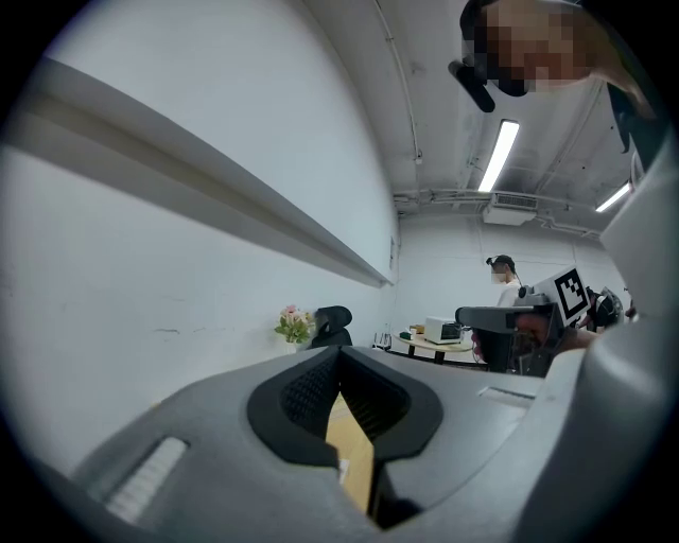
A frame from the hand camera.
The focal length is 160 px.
From the lens, the point at (314, 284) is about 1.06 m away.
The distance from the point at (400, 275) to the point at (377, 181) is 2.39 m.
The distance of the point at (433, 232) from the point at (314, 284) is about 3.65 m.
Measured from the camera, the point at (219, 352) is 0.48 m away.
The camera is separated from the point at (433, 232) by 3.57 m.
The segment joining the point at (396, 227) and the point at (219, 352) has a length of 3.64 m.
